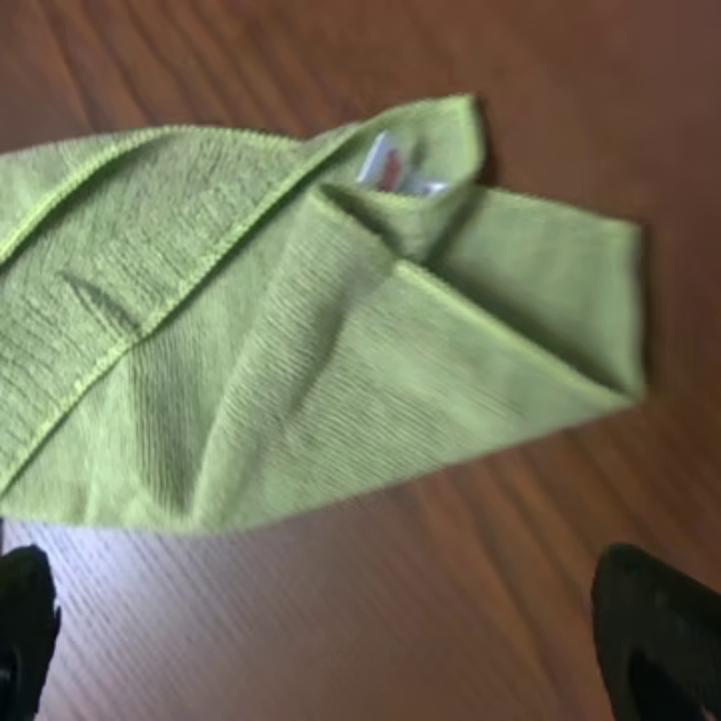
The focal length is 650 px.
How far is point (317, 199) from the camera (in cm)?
22.1
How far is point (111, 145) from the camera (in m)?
0.238
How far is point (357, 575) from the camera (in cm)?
23.3
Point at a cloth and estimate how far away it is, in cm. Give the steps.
Position in the image: (193, 337)
Edge pixels: (161, 129), (247, 526)
Apparent span = √((247 − 161)² + (526 − 129)²) = 406 px
True span ≈ 15.2 cm
Depth = focal length × true span / apparent span = 650 × 15.2 / 406 = 24.3 cm
